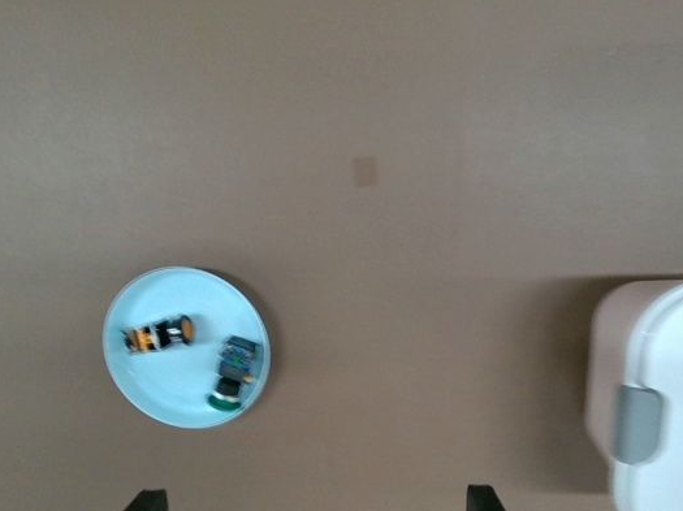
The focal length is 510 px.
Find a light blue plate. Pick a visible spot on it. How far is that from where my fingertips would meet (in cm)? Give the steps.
Where the fingertips would meet: pixel (321, 496), depth ~ 16.4 cm
Light blue plate: pixel (168, 384), depth ~ 58.4 cm
Ahead = object depth - fingertip depth = 58.4 - 16.4 = 42.0 cm
Right of the fingertips ~ -20.4 cm
Down from the fingertips ~ 2.9 cm
Total distance = sqrt(ahead**2 + right**2 + down**2) = sqrt(42.0**2 + (-20.4)**2 + 2.9**2) = 46.8 cm
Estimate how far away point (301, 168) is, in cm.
52.7
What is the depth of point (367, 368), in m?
0.568
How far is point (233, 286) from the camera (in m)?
0.537
